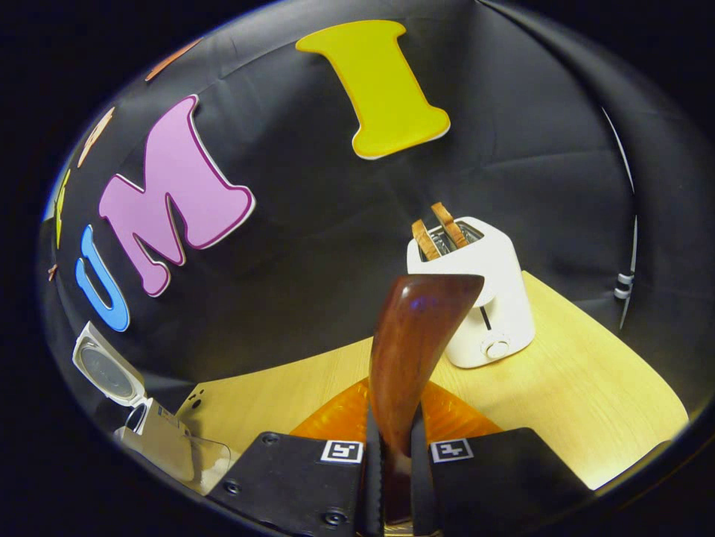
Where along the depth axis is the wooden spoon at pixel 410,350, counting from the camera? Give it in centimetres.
6.6 centimetres.
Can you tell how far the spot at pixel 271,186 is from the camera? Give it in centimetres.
30.3 centimetres.
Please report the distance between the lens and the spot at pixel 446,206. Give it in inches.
13.9 inches.
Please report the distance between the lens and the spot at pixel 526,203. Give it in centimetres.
30.7 centimetres.
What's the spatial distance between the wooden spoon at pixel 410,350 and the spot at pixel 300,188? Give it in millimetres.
306 millimetres.
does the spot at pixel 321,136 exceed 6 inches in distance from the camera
Yes.
